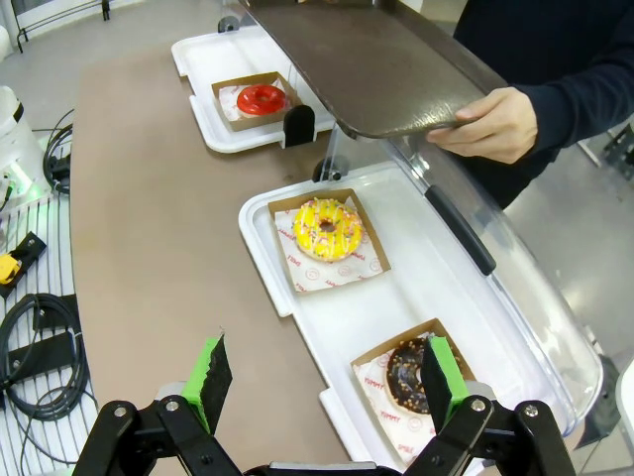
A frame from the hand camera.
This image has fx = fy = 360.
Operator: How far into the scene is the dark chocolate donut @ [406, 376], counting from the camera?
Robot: 37.3cm.
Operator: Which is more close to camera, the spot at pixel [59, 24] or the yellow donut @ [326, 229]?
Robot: The yellow donut @ [326, 229].
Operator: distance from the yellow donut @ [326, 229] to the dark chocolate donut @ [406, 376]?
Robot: 21.5cm.
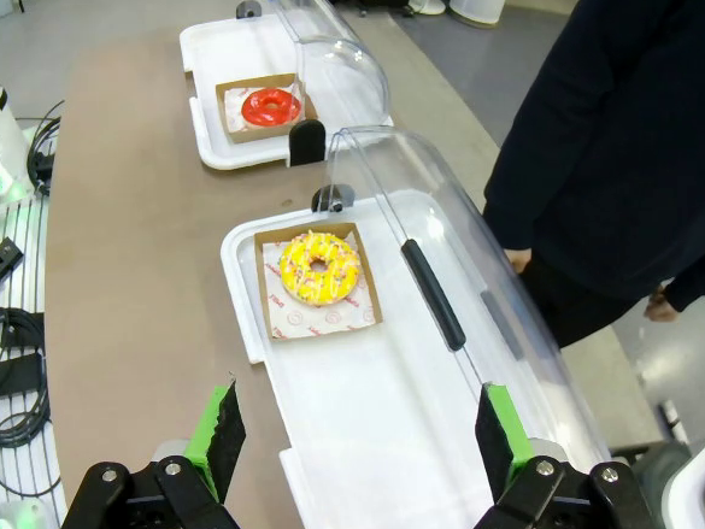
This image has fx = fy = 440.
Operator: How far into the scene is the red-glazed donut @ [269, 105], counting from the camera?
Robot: 65.2cm.
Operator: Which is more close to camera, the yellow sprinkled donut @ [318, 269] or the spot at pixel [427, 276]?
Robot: The spot at pixel [427, 276].
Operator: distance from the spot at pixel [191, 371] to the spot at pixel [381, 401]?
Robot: 21.4cm.
